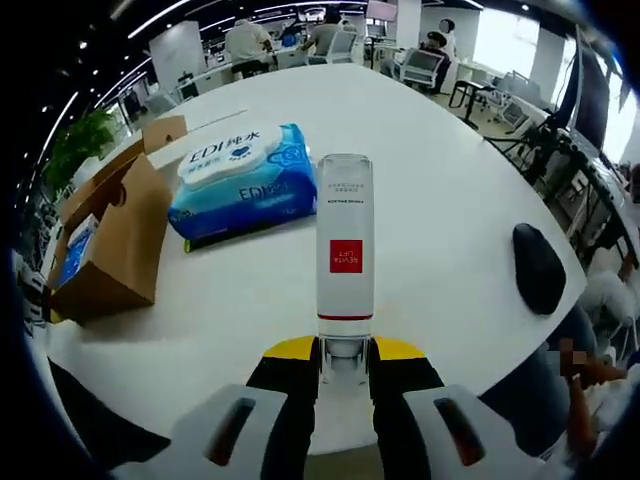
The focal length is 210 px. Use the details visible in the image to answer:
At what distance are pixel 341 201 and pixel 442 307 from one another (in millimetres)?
136

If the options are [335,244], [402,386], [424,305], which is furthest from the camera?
[424,305]

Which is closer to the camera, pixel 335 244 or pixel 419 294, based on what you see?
pixel 335 244

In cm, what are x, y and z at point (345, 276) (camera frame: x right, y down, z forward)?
(0.4, 1.4, 9.3)

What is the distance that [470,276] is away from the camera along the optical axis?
0.18m

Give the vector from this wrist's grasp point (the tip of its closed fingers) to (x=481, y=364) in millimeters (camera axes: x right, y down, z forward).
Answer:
(115, 49, 2)

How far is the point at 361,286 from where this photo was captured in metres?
0.09

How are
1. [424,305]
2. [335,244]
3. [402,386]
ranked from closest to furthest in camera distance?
[402,386] < [335,244] < [424,305]

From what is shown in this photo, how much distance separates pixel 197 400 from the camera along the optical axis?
0.366ft

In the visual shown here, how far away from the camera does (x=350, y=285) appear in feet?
0.31

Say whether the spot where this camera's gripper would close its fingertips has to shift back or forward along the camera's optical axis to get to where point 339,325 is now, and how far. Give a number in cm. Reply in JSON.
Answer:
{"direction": "back", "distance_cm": 3.4}

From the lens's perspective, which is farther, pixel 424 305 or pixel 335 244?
pixel 424 305

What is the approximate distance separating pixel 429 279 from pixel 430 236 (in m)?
0.05

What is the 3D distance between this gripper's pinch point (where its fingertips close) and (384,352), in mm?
45

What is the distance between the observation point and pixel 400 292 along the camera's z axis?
0.17 meters

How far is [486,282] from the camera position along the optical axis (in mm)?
171

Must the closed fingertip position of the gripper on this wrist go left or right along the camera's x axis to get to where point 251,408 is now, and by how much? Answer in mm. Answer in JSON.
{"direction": "left", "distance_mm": 38}

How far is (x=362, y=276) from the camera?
3.70 inches

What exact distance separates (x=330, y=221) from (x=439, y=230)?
161 mm

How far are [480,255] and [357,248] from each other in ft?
0.57

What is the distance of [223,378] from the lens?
126mm

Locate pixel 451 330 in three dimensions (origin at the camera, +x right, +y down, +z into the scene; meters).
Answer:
(0.098, 0.073, 0.150)

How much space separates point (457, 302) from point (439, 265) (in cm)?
4.0

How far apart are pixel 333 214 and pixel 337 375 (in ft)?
0.27

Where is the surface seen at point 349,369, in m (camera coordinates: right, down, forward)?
(0.007, 0.064, 0.095)

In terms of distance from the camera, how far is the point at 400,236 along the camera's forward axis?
0.20 m

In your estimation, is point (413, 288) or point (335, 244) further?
point (413, 288)
